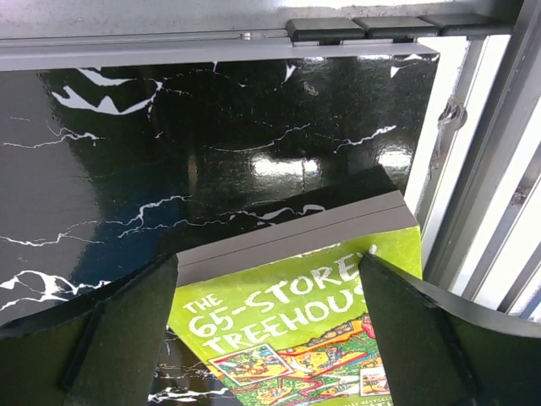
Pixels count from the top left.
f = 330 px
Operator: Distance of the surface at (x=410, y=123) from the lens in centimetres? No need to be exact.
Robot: 13
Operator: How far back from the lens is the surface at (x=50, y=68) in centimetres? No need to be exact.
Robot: 11
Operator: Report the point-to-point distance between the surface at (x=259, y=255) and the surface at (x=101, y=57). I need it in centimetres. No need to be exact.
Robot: 10
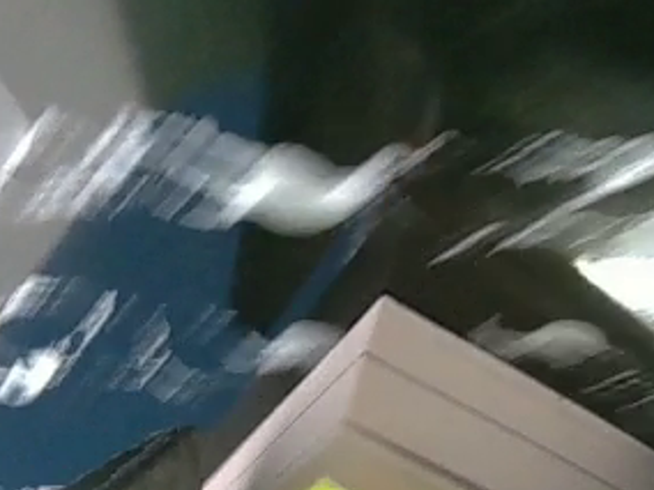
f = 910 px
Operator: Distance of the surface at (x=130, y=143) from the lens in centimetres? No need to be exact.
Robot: 13
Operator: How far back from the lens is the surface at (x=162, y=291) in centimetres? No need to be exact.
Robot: 15
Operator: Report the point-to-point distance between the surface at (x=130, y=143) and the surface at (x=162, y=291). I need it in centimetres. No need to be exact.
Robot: 3
